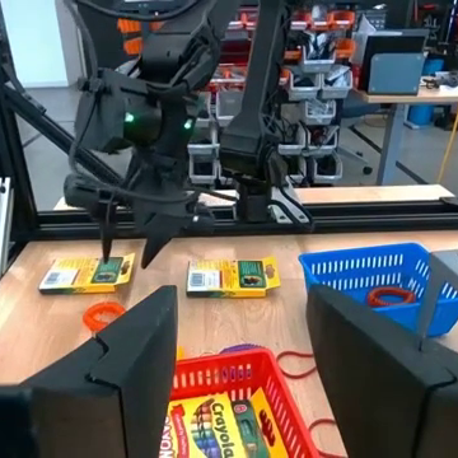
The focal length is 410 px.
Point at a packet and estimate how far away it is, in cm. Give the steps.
Position in the image: (88, 275)
Opposite edges: (44, 277), (132, 272)
Size in pixels = √((132 - 44)² + (277 - 272)²) = 88 px
Real size ≈ 11.5 cm
Depth = focal length × real size / size in pixels = 410 × 11.5 / 88 = 53.6 cm
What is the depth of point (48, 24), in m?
4.649
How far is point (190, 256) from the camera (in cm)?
59.8
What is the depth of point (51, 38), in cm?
471.9
